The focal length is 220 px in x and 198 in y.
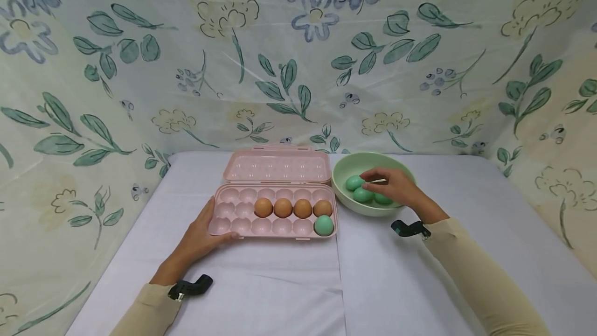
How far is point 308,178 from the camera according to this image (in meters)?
0.61

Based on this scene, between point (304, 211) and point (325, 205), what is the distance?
0.05 m

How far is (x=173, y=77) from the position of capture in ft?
1.77

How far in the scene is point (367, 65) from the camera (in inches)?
20.52

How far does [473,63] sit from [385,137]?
0.27m

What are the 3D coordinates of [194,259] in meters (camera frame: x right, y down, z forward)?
(-0.199, 0.204, 0.438)

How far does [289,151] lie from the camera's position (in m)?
0.71

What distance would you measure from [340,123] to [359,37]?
24.8 cm

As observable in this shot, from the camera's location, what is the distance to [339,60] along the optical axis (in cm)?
50.8

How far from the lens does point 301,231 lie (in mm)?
498

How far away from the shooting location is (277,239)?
492 mm

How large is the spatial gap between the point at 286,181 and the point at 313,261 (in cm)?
22.6

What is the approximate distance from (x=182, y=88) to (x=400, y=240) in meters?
0.68

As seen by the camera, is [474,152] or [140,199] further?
[474,152]

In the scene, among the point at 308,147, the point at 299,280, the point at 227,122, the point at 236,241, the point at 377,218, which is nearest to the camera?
the point at 299,280

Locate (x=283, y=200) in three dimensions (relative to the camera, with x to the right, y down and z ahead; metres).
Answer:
(-0.026, 0.089, 0.529)

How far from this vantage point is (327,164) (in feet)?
2.18

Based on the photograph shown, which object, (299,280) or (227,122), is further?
(227,122)

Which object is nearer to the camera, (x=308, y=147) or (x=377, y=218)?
(x=377, y=218)

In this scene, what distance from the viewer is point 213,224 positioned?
0.52m

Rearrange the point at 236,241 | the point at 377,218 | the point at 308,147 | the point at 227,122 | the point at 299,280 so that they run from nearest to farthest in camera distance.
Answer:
1. the point at 299,280
2. the point at 236,241
3. the point at 377,218
4. the point at 227,122
5. the point at 308,147

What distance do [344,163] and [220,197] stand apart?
345mm

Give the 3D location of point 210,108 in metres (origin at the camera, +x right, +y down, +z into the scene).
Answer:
(-0.231, -0.182, 0.604)
